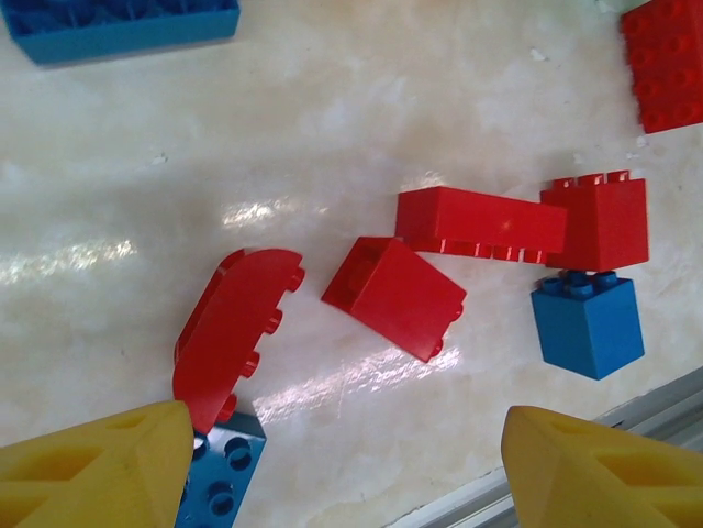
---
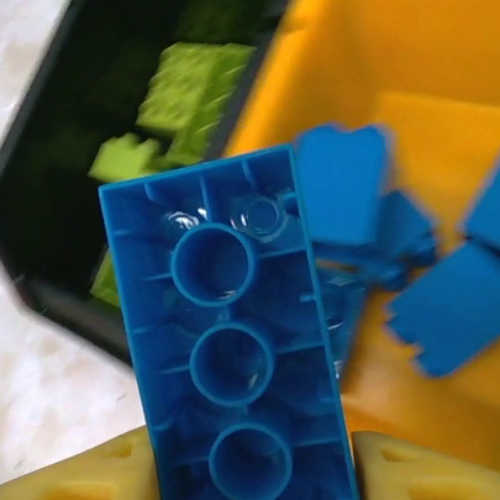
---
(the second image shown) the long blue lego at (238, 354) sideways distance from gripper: Left 4 mm
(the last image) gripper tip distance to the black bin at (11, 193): 182 mm
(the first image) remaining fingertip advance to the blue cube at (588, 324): 90 mm
